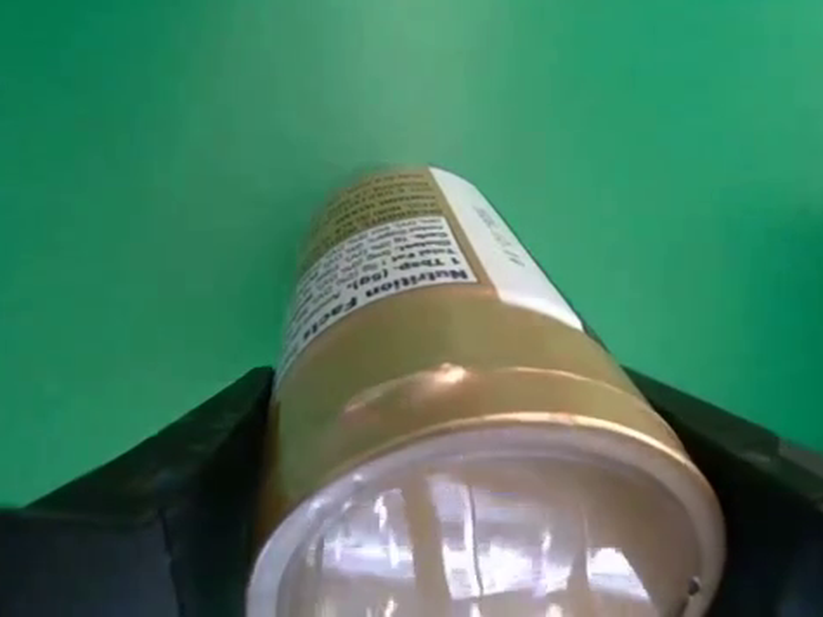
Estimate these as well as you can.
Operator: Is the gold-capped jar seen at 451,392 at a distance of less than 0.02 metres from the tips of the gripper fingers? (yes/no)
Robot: no
